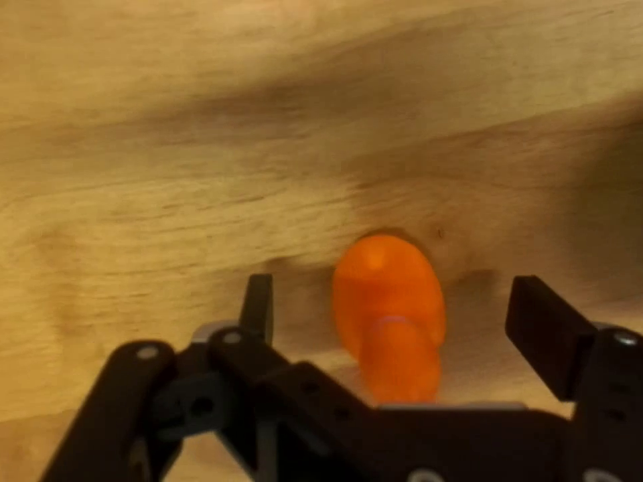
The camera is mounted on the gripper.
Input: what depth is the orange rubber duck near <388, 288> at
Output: I'd estimate 15.6cm.
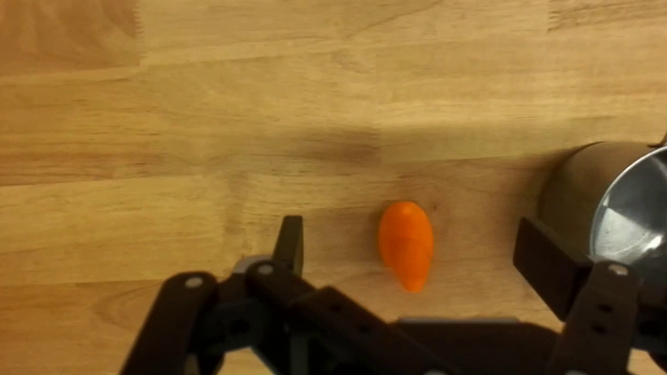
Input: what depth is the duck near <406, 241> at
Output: I'd estimate 25.6cm.
